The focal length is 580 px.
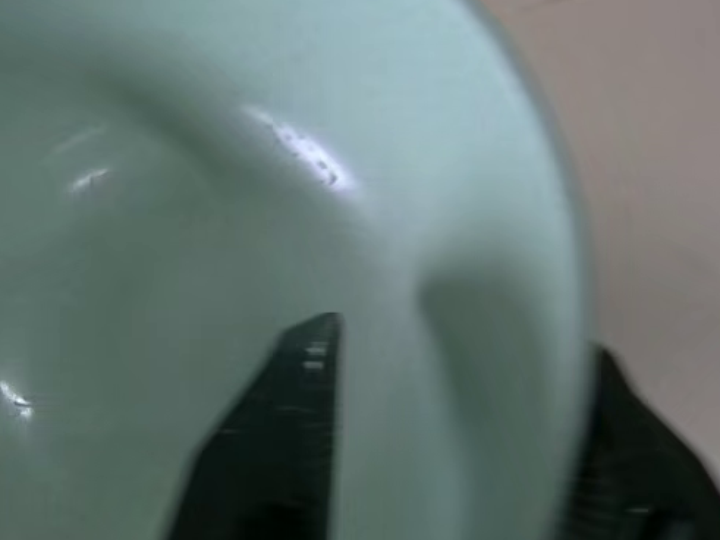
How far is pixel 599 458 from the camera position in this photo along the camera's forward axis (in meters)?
0.07

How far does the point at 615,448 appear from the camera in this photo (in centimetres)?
6.8

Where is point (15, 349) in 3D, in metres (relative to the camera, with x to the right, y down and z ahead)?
(-0.074, 0.017, 0.124)

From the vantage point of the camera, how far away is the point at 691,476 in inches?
2.62

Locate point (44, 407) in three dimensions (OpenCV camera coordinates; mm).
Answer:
(-67, 29, 121)

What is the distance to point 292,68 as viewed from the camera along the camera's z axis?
0.10 m

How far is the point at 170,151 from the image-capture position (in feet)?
0.40

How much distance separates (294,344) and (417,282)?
32 millimetres

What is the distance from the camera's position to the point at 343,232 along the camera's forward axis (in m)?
0.12

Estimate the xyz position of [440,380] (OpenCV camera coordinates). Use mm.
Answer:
(14, 19, 100)

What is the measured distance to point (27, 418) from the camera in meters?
0.12

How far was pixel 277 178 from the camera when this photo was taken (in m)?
0.12

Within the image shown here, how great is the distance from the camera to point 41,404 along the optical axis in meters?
0.12
